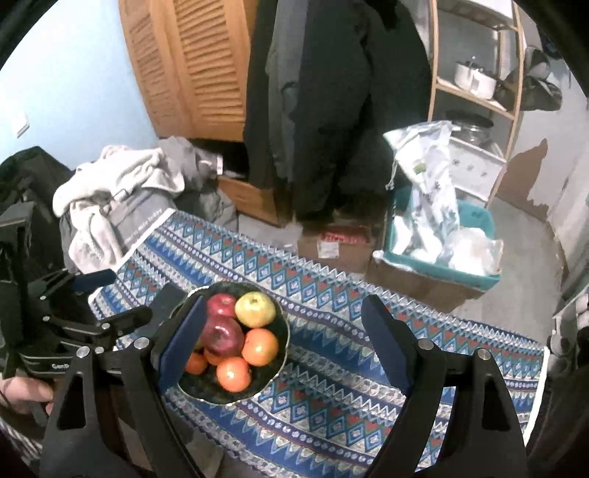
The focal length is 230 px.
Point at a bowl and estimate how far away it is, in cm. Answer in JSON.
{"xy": [203, 387], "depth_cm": 33.2}
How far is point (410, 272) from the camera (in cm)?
50.8
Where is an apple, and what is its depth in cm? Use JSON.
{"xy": [254, 307], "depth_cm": 35.5}
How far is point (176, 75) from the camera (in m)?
0.660
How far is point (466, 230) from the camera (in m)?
0.441
